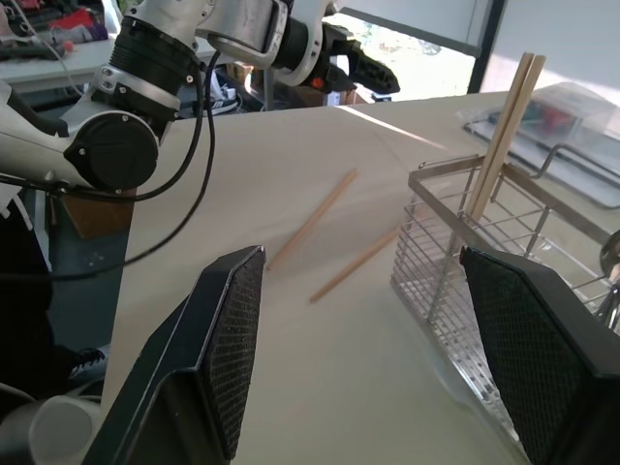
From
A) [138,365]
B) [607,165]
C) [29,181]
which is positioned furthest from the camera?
[607,165]

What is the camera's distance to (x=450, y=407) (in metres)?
0.30

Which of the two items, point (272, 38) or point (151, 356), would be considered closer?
point (151, 356)

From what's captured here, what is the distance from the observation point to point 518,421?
72mm

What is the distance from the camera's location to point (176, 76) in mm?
310

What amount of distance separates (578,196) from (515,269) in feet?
1.96

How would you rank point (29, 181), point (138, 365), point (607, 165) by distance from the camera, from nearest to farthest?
point (138, 365), point (29, 181), point (607, 165)

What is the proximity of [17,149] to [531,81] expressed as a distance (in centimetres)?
36.2

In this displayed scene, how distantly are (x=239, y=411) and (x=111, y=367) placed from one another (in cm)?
30.3

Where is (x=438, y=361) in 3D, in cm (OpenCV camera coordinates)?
(11.7, 11.4, 33.4)

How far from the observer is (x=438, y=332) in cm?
34.8

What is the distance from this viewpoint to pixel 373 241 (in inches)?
17.96

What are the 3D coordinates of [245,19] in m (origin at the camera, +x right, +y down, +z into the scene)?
(-0.050, -0.176, 0.313)

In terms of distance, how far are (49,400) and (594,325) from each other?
19.91 inches

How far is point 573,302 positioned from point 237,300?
0.06 meters

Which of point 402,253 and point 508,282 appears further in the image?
point 402,253

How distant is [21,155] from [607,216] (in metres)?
0.66

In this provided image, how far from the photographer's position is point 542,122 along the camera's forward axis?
689 millimetres

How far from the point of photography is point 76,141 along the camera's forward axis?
27.8cm

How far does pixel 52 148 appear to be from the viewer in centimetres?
27.9

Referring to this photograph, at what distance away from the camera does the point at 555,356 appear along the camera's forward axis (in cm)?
6.2

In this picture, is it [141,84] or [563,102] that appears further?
[563,102]

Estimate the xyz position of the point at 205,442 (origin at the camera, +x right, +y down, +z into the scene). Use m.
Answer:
(-0.017, 0.036, 0.064)
